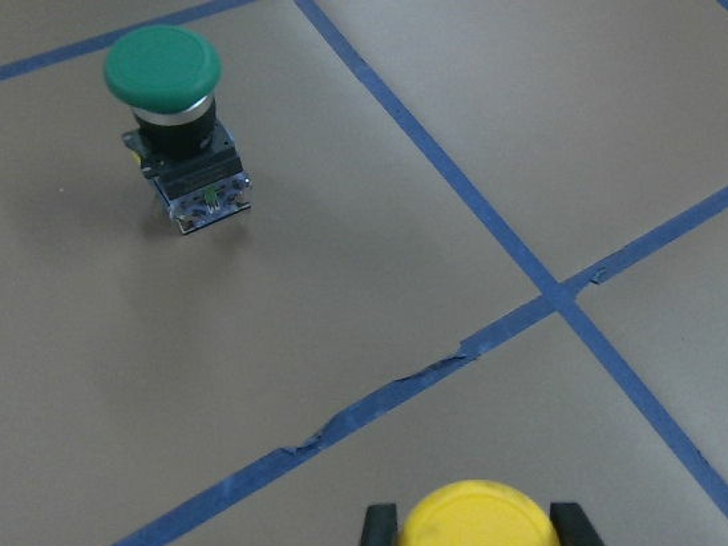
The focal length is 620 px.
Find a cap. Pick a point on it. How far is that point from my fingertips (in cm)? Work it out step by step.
Where the fingertips would meet: at (473, 541), depth ~ 16.0 cm
Cap: at (161, 67), depth ~ 21.1 cm
Ahead = object depth - fingertip depth = 21.1 - 16.0 = 5.1 cm
Right of the fingertips ~ -10.3 cm
Down from the fingertips ~ -14.4 cm
Straight-line distance = sqrt(ahead**2 + right**2 + down**2) = sqrt(5.1**2 + (-10.3)**2 + (-14.4)**2) = 18.4 cm
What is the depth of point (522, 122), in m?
0.322
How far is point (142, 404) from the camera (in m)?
0.234
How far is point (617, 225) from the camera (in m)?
0.300
